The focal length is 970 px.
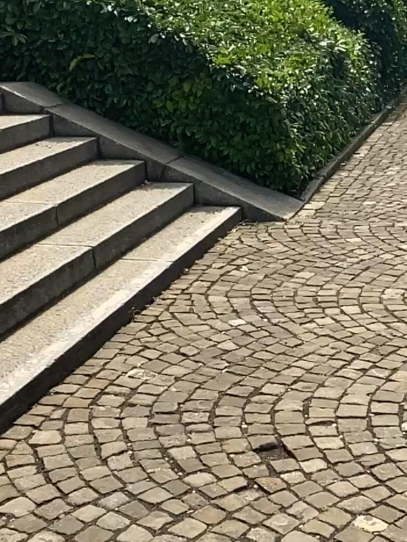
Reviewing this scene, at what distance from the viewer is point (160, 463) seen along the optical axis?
124 inches

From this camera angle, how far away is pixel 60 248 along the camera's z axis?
4.87 m

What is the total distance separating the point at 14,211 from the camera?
5.06 m

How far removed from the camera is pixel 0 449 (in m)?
3.23

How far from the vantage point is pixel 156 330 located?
4.32 metres

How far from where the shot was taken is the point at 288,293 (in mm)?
4880

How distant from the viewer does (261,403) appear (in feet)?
11.7

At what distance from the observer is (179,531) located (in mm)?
2748
